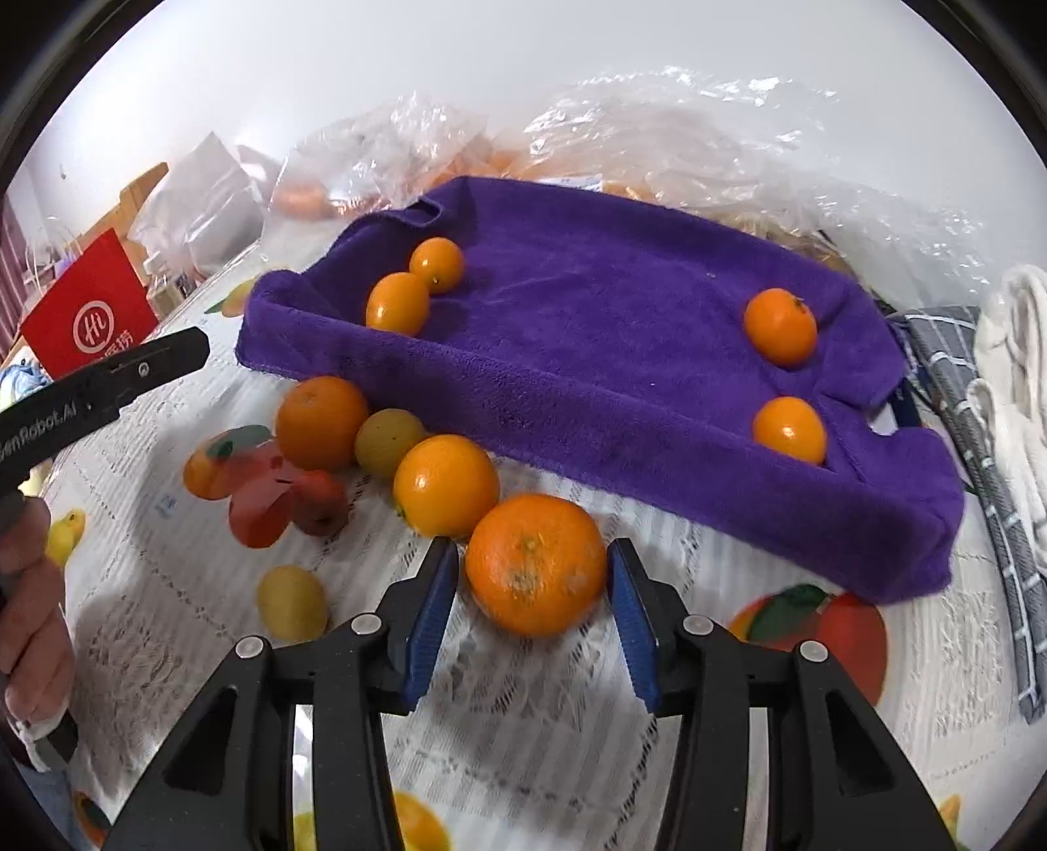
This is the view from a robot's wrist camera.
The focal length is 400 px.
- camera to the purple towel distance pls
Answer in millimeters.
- Approximately 187 mm.
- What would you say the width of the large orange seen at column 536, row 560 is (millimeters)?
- 38 mm, roughly.
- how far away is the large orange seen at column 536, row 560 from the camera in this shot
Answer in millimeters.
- Its depth is about 100 mm.
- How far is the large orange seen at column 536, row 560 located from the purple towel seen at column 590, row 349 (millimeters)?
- Straight line: 118 mm.
